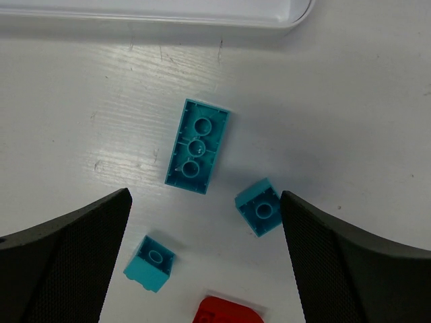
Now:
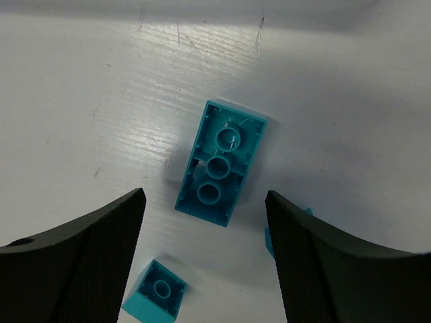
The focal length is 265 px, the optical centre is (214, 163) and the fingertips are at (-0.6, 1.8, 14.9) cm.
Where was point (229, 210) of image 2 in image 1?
[206, 181]
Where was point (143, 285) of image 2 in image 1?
[140, 252]
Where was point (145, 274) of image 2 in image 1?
[141, 245]
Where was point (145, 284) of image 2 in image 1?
[142, 252]
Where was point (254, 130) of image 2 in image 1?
[221, 120]
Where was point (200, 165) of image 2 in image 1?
[183, 148]
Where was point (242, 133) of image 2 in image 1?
[212, 123]
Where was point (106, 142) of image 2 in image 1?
[105, 137]
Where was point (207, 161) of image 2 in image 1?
[187, 144]
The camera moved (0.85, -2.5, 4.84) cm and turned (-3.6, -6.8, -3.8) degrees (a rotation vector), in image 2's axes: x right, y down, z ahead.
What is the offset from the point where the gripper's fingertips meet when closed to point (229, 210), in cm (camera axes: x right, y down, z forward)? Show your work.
In image 1: (206, 181)
Lens distortion: small
Without the rotation = (206, 181) rotated by (3.6, 6.8, 3.8) degrees = (237, 165)
Parallax in y = 165 - 210 = -45 px
Pixels from centre = 165 - 163 = 2 px
Depth = (focal length * move down - pixels from centre * move ahead) / parallax = (265 * (-2.5) - 2 * 4.84) / (-45) = (-662.5 - 9.68) / (-45) = -672.18 / (-45) = 14.9 cm
Right of the camera = (x - centre x) * depth / focal length = (229 - 214) * 14.9 / 265 = 0.8 cm
Down from the camera = (y - centre y) * depth / focal length = (210 - 163) * 14.9 / 265 = 2.6 cm
Offset = (right, down, depth) - fingertips = (0.8, 2.6, 14.9) - (-0.6, 1.8, 14.9) = (1.4, 0.8, 0.0) cm
If I closed now, would that point be between the fingertips? yes
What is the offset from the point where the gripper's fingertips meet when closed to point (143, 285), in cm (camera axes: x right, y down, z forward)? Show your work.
In image 1: (140, 252)
Lens distortion: small
Without the rotation = (140, 252) rotated by (3.6, 6.8, 3.8) degrees = (169, 228)
Parallax in y = 228 - 285 = -57 px
Pixels from centre = 228 - 163 = 65 px
Depth = (focal length * move down - pixels from centre * move ahead) / parallax = (265 * (-2.5) - 65 * 4.84) / (-57) = (-662.5 - 314.6) / (-57) = -977.1 / (-57) = 17.1 cm
Right of the camera = (x - centre x) * depth / focal length = (143 - 214) * 17.1 / 265 = -4.6 cm
Down from the camera = (y - centre y) * depth / focal length = (285 - 163) * 17.1 / 265 = 7.9 cm
Offset = (right, down, depth) - fingertips = (-4.6, 7.9, 17.1) - (-0.6, 1.8, 14.9) = (-4.0, 6.1, 2.2) cm
If I closed now, would that point be between the fingertips? no
